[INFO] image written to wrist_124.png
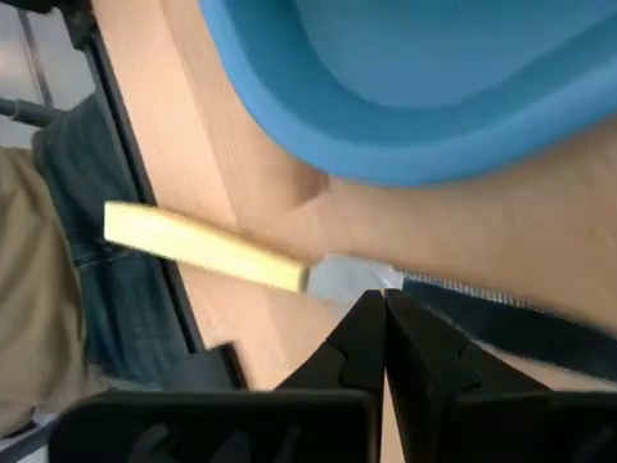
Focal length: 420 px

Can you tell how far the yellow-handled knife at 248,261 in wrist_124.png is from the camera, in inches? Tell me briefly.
Roughly 6.4 inches from the viewpoint.
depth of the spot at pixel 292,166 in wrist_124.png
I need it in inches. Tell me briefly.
6.0 inches from the camera.
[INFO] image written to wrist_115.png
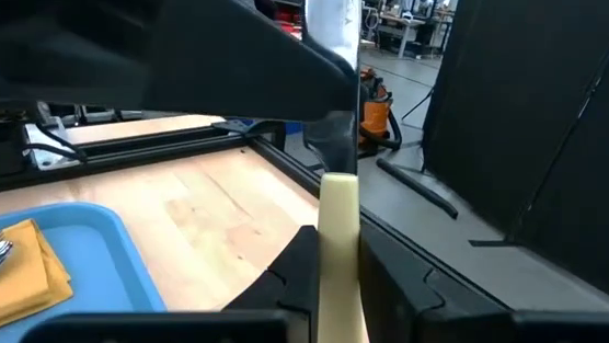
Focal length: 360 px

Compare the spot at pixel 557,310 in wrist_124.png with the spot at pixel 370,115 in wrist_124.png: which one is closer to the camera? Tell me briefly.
Should be the spot at pixel 557,310 in wrist_124.png.
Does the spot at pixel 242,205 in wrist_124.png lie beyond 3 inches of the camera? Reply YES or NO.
YES.
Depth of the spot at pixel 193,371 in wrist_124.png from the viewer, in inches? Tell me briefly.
7.5 inches.
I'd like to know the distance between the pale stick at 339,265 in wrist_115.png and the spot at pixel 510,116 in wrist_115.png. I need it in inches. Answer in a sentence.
That's roughly 86.9 inches.
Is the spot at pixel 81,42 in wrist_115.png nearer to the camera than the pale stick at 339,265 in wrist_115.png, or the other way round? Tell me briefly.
the spot at pixel 81,42 in wrist_115.png
